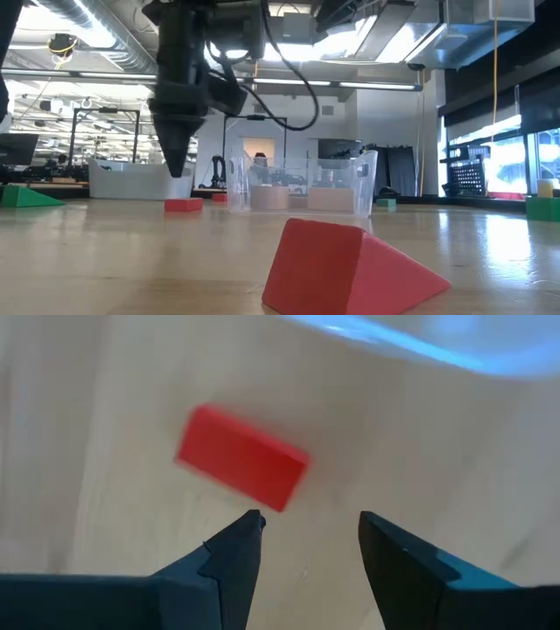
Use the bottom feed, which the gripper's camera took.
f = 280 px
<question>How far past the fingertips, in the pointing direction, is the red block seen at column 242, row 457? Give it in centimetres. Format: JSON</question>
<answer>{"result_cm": 3.7}</answer>
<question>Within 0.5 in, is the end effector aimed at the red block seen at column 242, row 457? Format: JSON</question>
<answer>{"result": false}</answer>
